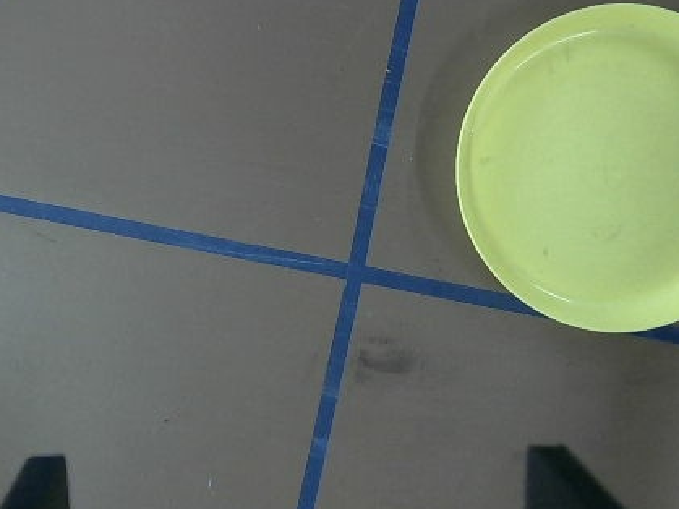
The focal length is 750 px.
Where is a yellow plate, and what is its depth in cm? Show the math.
Position in the image: (605, 164)
Edges: (602, 5), (602, 329)
Apparent span = 329 - 5 = 324 px
Real span ≈ 18.5 cm
Distance = focal length * real span / apparent span = 750 * 18.5 / 324 = 42.8 cm
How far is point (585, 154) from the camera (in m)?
0.436
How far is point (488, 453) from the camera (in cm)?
44.6
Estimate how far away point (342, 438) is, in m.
0.447
